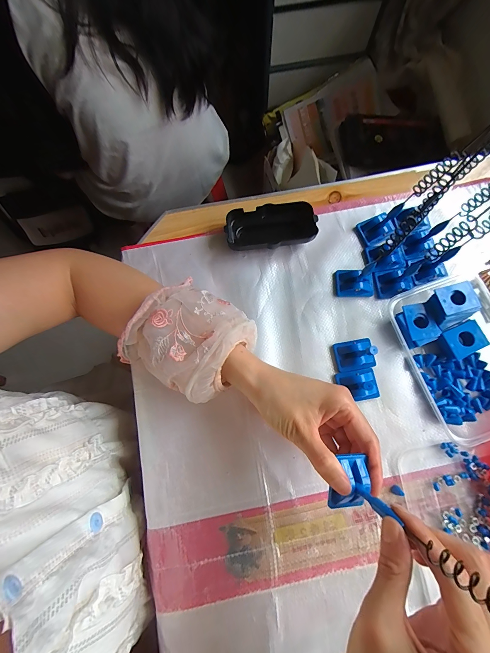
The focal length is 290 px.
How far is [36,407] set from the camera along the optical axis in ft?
0.913

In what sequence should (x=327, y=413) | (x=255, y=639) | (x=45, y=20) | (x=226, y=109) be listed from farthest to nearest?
(x=226, y=109)
(x=45, y=20)
(x=255, y=639)
(x=327, y=413)

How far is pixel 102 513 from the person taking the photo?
28.7 centimetres

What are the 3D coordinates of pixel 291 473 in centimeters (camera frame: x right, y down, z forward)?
(5.0, 16.1, 31.7)

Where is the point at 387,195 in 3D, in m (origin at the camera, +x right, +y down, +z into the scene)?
(0.190, -0.174, 0.386)

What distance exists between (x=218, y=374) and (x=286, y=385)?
65 millimetres

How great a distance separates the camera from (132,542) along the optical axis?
311 mm

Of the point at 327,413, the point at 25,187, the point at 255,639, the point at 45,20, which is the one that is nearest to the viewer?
the point at 327,413

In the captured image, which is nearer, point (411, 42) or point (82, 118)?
point (82, 118)

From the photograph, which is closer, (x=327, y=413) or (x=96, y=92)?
(x=327, y=413)

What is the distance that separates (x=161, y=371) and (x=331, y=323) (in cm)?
20.6

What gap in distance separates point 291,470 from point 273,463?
0.022 m

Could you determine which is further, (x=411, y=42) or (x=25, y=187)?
(x=25, y=187)

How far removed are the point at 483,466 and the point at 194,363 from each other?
0.326 m

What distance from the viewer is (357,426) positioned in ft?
0.829

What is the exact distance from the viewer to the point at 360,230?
37.7 cm

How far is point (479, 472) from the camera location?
310mm

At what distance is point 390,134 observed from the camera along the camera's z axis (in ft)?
2.639

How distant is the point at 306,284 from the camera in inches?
14.32

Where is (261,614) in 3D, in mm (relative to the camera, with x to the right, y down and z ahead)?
(17, 287, 290)

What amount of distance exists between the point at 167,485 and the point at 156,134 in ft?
1.995

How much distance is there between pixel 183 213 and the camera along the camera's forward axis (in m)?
0.391

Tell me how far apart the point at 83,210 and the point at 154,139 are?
26.96 inches
